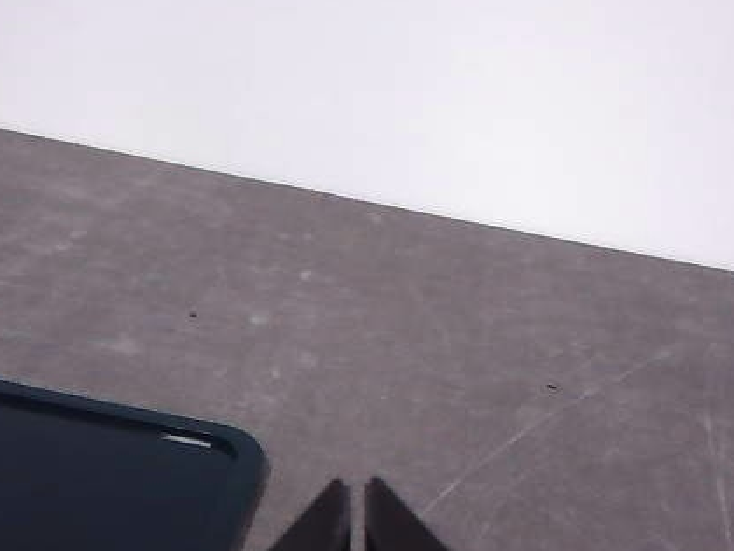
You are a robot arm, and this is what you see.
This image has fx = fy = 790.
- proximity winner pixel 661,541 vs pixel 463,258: pixel 661,541
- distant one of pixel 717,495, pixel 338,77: pixel 338,77
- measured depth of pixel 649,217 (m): 0.72
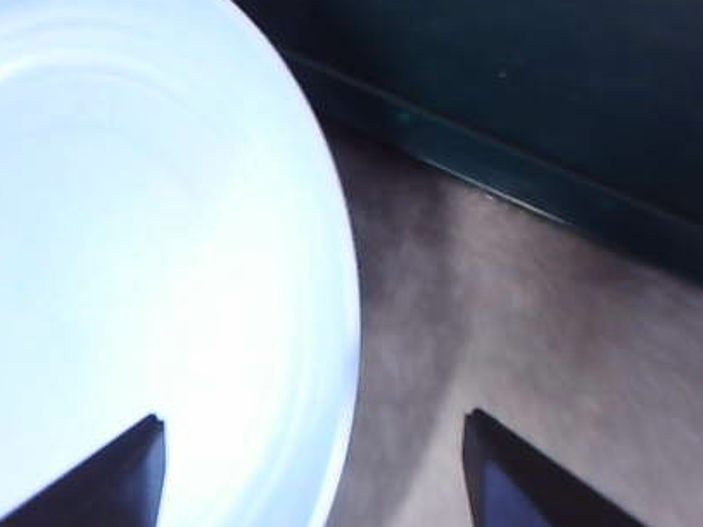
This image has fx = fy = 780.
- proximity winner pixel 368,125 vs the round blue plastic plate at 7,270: pixel 368,125
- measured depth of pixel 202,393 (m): 0.20
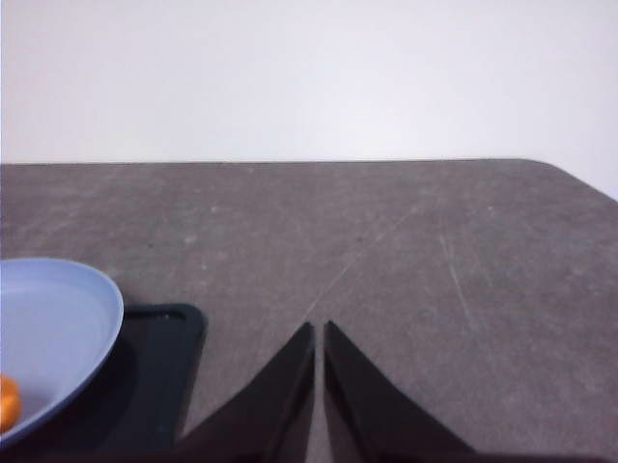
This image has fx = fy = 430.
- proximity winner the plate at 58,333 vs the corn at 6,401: corn
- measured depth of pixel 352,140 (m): 0.72
